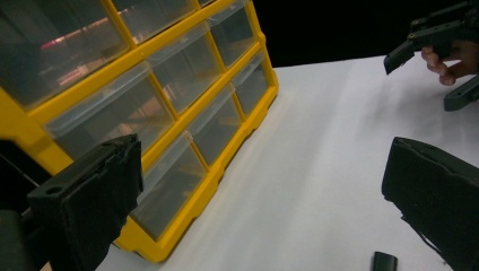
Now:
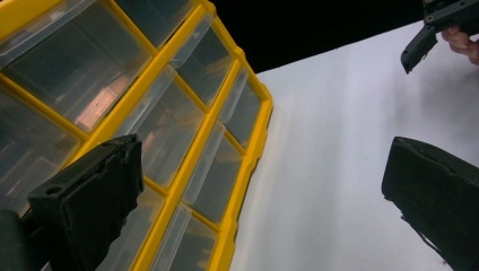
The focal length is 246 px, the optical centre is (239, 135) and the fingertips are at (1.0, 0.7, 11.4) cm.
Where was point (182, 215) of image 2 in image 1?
[184, 139]
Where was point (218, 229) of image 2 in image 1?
[208, 169]
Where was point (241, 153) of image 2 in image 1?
[241, 118]
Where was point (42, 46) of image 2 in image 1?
out of view
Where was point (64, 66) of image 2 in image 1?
out of view
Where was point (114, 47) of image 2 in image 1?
out of view
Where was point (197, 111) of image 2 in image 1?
[215, 69]
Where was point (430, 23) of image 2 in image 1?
[411, 38]
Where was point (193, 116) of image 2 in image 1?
[210, 73]
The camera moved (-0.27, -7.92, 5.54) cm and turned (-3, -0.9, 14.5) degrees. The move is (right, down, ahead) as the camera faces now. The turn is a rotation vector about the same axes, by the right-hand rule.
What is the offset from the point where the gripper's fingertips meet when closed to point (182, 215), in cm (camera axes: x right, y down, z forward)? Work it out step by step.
Same point in image 1: (184, 139)
Lens distortion: small
Corrected for the turn = (184, 139) rotated by (3, 0.9, -14.5) degrees = (189, 139)
Shift in y = 139 - 215 = -76 px
Pixels from centre = 139 - 135 = 4 px
Depth = (focal length * move down - pixels from centre * move ahead) / shift = (246 * (-7.92) - 4 * 5.54) / (-76) = (-1948.32 - 22.16) / (-76) = -1970.48 / (-76) = 25.9 cm
Right of the camera = (x - centre x) * depth / focal length = (182 - 239) * 25.9 / 246 = -6.0 cm
Down from the camera = (y - centre y) * depth / focal length = (215 - 135) * 25.9 / 246 = 8.4 cm
Offset = (right, down, depth) - fingertips = (-6.0, 8.4, 25.9) - (1.0, 0.7, 11.4) = (-7.0, 7.7, 14.5) cm
Is that point where the fingertips would close? no
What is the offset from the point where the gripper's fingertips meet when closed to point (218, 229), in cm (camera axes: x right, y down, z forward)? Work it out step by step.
Same point in image 1: (208, 169)
Lens distortion: small
Corrected for the turn = (208, 169) rotated by (3, 0.9, -14.5) degrees = (220, 162)
Shift in y = 162 - 229 = -67 px
Pixels from centre = 162 - 135 = 27 px
Depth = (focal length * move down - pixels from centre * move ahead) / shift = (246 * (-7.92) - 27 * 5.54) / (-67) = (-1948.32 - 149.58) / (-67) = -2097.9 / (-67) = 31.3 cm
Right of the camera = (x - centre x) * depth / focal length = (218 - 239) * 31.3 / 246 = -2.7 cm
Down from the camera = (y - centre y) * depth / focal length = (229 - 135) * 31.3 / 246 = 12.0 cm
Offset = (right, down, depth) - fingertips = (-2.7, 12.0, 31.3) - (1.0, 0.7, 11.4) = (-3.7, 11.3, 19.9) cm
Is that point where the fingertips would close? no
